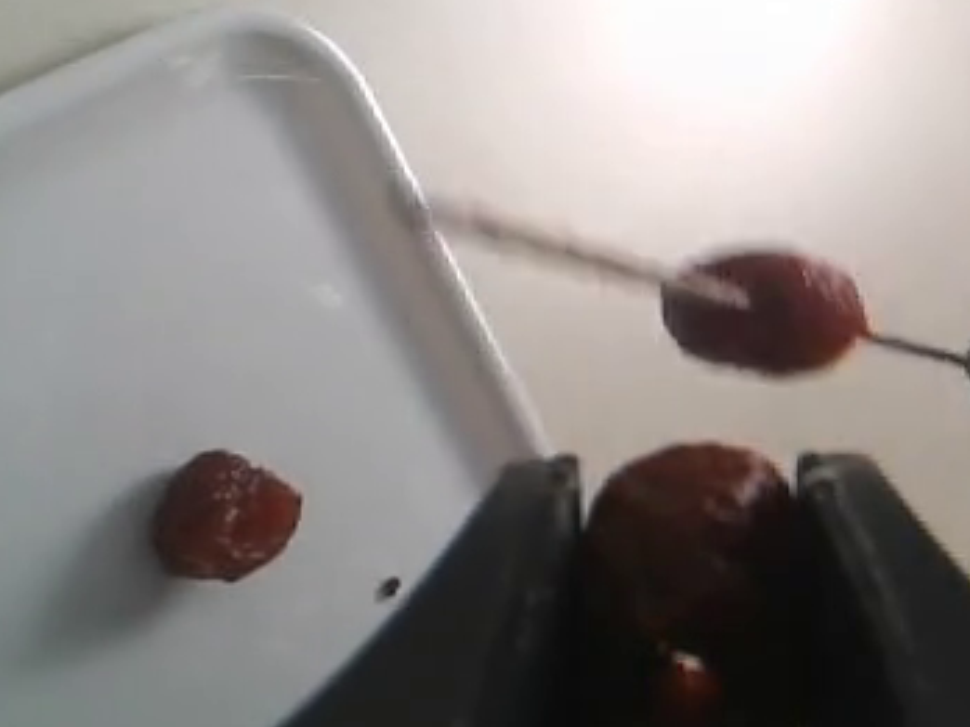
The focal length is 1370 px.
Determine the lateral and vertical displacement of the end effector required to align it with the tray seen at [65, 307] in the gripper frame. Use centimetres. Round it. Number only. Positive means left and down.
(+11, +4)
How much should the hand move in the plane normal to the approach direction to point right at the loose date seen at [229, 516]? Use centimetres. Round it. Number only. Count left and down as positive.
(+8, +7)
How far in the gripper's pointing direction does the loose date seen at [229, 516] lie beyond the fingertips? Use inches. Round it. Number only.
5
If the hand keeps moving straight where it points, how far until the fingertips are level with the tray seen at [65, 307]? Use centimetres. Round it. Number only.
13
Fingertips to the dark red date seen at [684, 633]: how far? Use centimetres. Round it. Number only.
2
